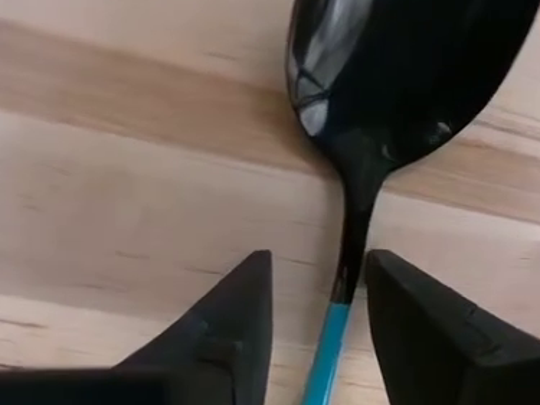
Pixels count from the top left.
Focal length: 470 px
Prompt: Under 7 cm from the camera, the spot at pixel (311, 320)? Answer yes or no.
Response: no

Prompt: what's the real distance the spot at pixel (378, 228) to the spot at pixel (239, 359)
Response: 5.9 cm

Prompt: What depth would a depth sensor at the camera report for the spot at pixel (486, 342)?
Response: 6.2 cm

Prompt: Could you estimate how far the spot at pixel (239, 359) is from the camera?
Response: 6.1 cm

